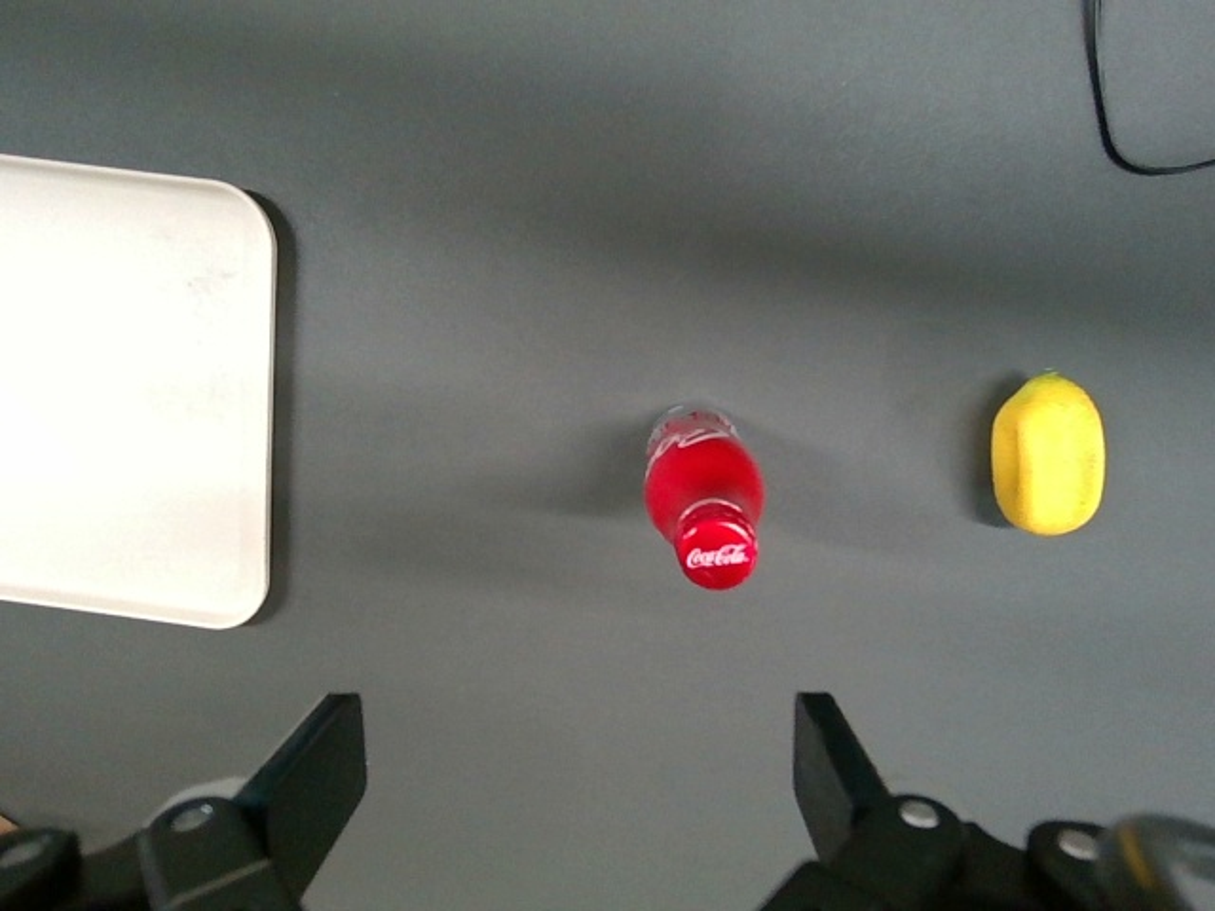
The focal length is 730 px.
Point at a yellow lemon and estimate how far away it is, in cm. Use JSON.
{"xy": [1048, 437], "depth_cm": 37.0}
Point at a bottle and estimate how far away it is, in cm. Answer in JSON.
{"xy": [703, 479], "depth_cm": 27.8}
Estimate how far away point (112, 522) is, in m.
0.45
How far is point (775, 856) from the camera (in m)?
0.48
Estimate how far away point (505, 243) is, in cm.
40.6
